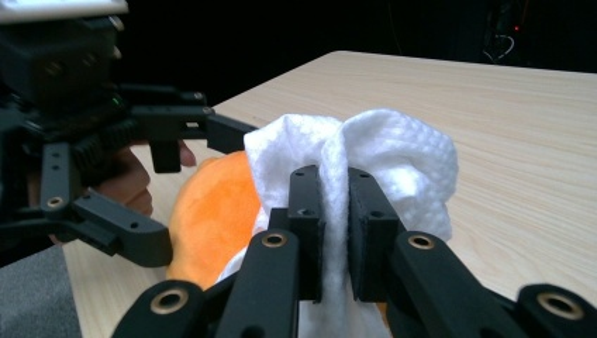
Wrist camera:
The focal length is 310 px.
Prompt: In this picture, how far from the camera is the spot at pixel <368, 242>?
[A] 15.4 cm
[B] 7.2 cm
Response: [B] 7.2 cm

Prompt: I want to know how far the spot at pixel <520, 231> is from the camera.
[A] 11.6 cm
[B] 22.4 cm
Response: [B] 22.4 cm

Prompt: what is distance of the spot at pixel <454, 202> to the camera
[A] 26.0 cm
[B] 13.0 cm
Response: [A] 26.0 cm

Prompt: How far from the camera would you say the spot at pixel <458, 145> is?
[A] 45.5 cm
[B] 32.3 cm
[C] 63.9 cm
[D] 89.9 cm
Response: [B] 32.3 cm

Prompt: Can you tell if the spot at pixel <508, 258> is more than 50 cm away from the camera?
[A] No
[B] Yes
Response: [A] No

Prompt: Is the spot at pixel <237, 218> or is the spot at pixel <483, 134> the farther one from the camera?
[A] the spot at pixel <483, 134>
[B] the spot at pixel <237, 218>
Response: [A] the spot at pixel <483, 134>

Prompt: What's the as-the-crow-flies distance from the spot at pixel <520, 231> to the spot at pixel <368, 242>?
[A] 48.3 cm
[B] 32.2 cm
[C] 14.3 cm
[D] 21.4 cm
Response: [D] 21.4 cm

